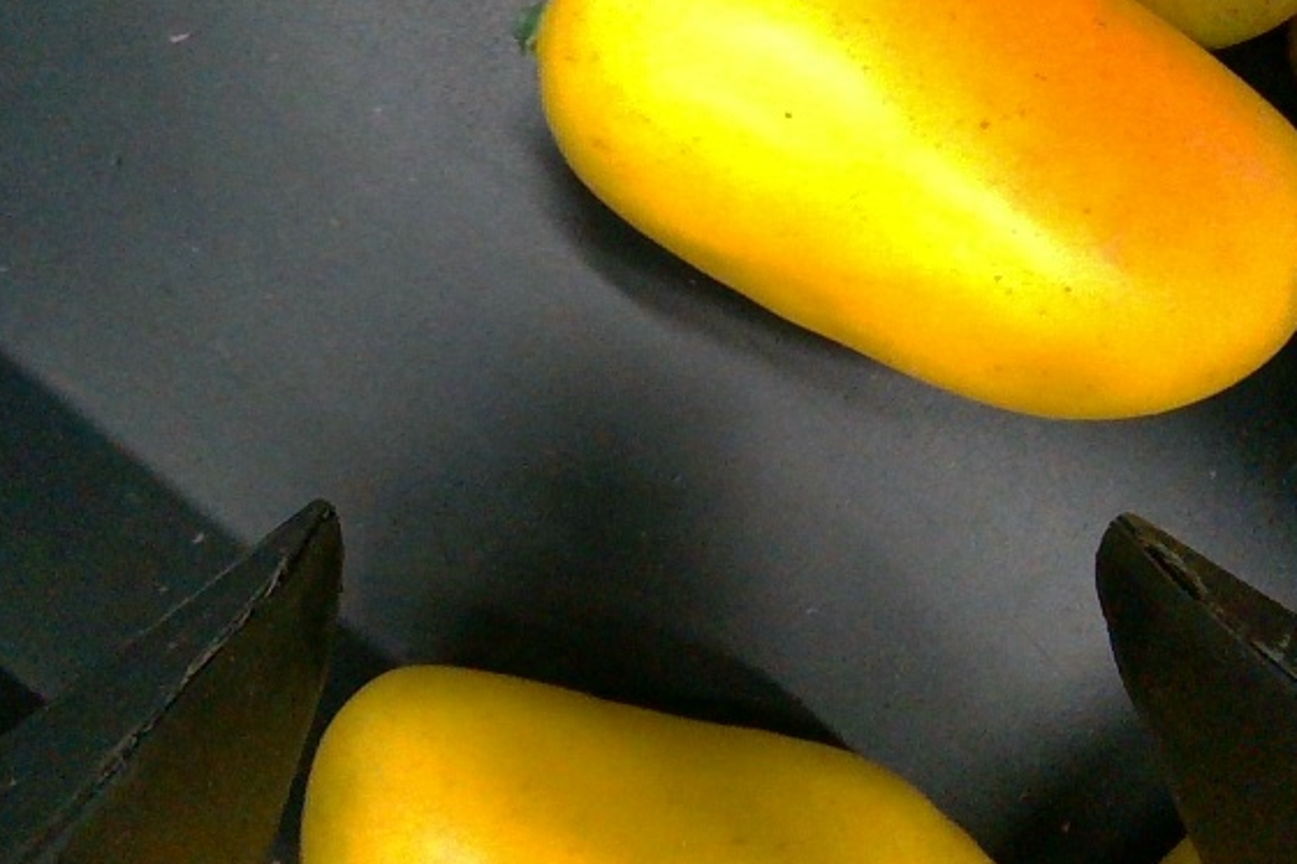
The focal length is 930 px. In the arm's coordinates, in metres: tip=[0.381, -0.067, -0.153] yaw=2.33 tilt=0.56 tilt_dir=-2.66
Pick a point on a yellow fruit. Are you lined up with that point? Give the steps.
Yellow fruit: pixel (844, 84)
Where the gripper would land: (626, 465)
Error right in the picture ≈ 0.016 m
Error up in the picture ≈ 0.051 m
Picture right, in the arm's axes = (cos(yaw), sin(yaw)) = (cos(2.33), sin(2.33)) = (-0.688, 0.725)
Picture up, in the arm's axes = (-sin(yaw), cos(yaw)) = (-0.725, -0.688)
Move = error right · picture right + error up · picture up = 0.016 · (-0.688, 0.725) + 0.051 · (-0.725, -0.688) = (-0.048, -0.023) m
Target = tip + move = (0.381, -0.067) + (-0.048, -0.023) = (0.333, -0.090) m
Length of the move = √((-0.048)² + (-0.023)²) = 0.053 m
Lined up (within 0.02 m)? 0.053 ≥ 0.02, so no
